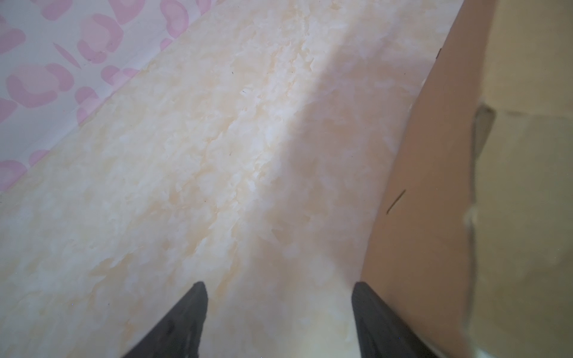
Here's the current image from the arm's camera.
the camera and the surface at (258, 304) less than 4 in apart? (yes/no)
No
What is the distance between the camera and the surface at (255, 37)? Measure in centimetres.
34.6 cm
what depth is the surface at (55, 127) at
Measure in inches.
12.9 in
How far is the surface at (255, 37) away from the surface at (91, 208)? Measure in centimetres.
34.0 cm
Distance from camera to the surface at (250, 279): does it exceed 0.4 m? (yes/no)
No
